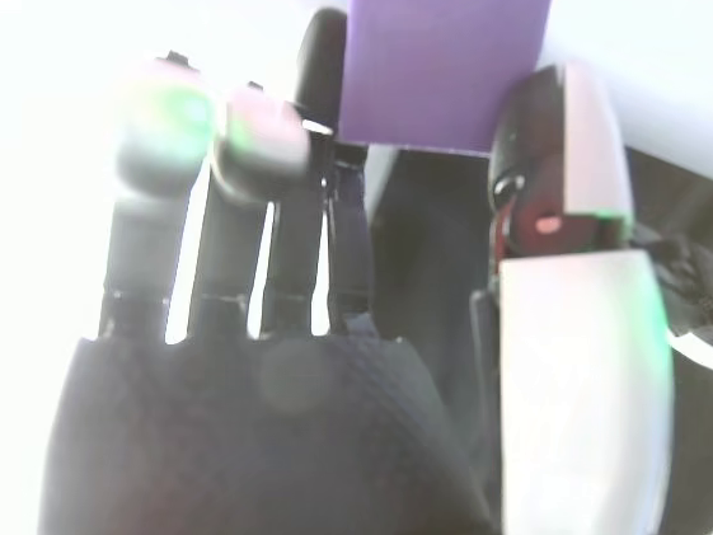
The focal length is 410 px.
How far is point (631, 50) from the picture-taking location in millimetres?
312

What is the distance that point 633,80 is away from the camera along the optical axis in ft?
1.188

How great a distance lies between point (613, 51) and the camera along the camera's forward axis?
0.330 meters

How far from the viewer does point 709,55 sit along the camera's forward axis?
26.2 centimetres

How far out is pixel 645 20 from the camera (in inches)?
10.35

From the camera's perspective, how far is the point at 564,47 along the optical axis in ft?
1.204

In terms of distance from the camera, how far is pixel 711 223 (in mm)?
603
